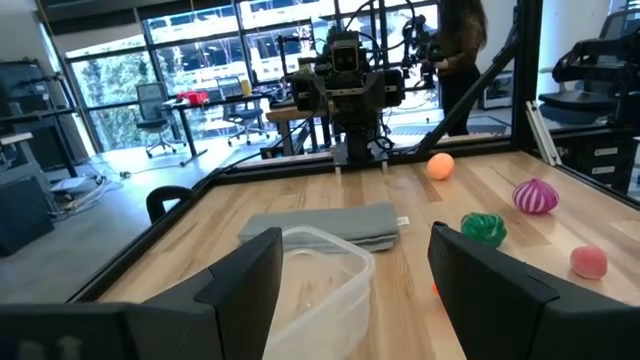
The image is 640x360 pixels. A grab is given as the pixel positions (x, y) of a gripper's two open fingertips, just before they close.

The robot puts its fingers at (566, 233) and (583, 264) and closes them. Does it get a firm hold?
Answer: No

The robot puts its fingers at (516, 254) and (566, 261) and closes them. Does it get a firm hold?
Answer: No

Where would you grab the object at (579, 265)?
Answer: [[557, 262], [620, 277]]

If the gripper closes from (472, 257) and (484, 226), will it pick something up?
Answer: Yes

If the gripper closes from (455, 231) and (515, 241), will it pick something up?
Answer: Yes

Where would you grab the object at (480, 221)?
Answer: [[450, 238], [515, 245]]

